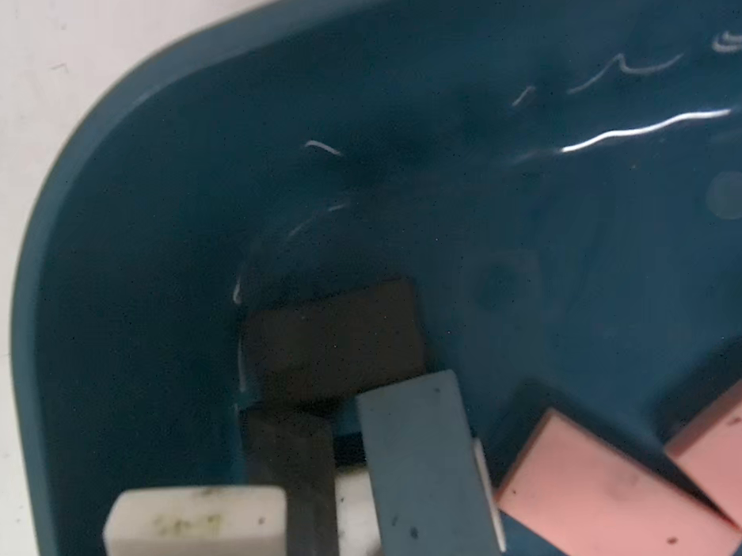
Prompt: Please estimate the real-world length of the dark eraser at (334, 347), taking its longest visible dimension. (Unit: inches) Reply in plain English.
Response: Roughly 1.8 inches.

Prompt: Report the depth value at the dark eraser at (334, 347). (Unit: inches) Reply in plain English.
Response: It's about 5.3 inches away.

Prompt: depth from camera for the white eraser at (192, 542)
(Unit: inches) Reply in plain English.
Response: The depth is 3.0 inches.

